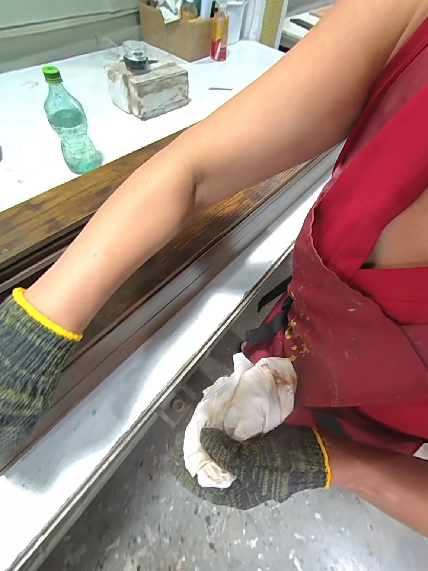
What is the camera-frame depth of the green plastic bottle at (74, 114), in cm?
57.3
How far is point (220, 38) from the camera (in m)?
1.09
